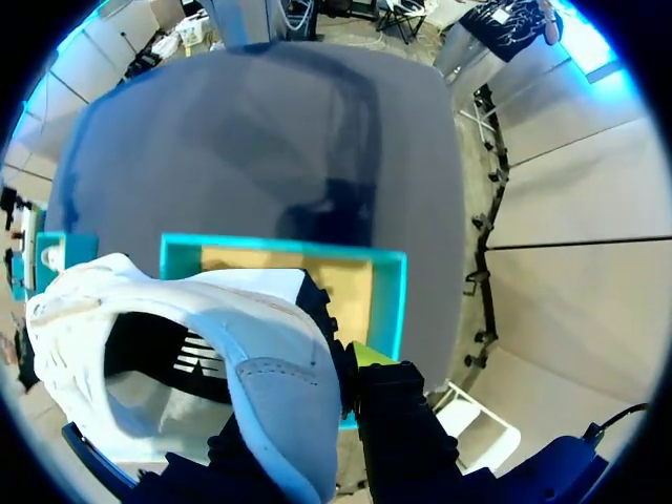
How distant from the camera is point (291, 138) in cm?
43.2

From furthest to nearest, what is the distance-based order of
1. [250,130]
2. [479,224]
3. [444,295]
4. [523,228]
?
[479,224] → [523,228] → [444,295] → [250,130]

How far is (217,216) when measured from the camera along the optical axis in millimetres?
412

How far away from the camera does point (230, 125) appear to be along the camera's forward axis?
16.34 inches

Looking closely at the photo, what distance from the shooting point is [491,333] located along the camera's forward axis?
1.296 m

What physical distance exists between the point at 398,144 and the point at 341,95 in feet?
0.630

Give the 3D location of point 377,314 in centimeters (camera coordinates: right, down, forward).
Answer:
(8.1, 10.7, 40.0)

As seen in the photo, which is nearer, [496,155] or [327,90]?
[327,90]

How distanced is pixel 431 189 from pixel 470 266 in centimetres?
113.8

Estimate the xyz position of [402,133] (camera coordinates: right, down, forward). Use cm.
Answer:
(16.7, -30.1, 46.4)

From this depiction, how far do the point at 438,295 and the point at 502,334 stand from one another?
1.250 metres

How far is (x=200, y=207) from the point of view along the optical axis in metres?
0.407

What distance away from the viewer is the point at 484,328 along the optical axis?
1346 mm

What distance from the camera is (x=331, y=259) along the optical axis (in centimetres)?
43.7

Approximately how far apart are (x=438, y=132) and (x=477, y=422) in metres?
1.647

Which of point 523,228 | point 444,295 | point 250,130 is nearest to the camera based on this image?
point 250,130

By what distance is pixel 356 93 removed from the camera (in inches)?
17.78

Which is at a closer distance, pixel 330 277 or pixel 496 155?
pixel 330 277

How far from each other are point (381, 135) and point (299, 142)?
0.625 ft

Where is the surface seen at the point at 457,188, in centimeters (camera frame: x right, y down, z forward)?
(31.1, -17.3, 48.0)

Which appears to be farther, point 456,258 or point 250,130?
point 456,258

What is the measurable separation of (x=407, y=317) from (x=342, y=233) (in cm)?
23.2

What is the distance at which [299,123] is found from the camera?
0.435 metres
